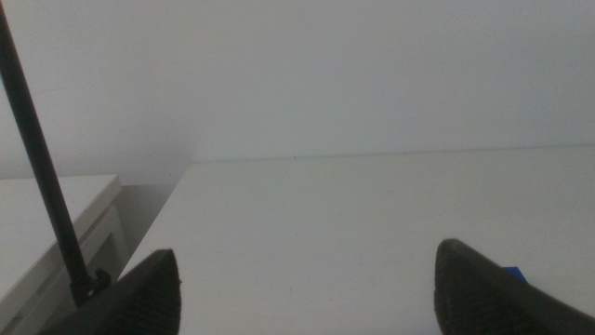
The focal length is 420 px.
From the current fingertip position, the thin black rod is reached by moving 26.1 centimetres left, 0.7 centimetres up and 29.1 centimetres forward.
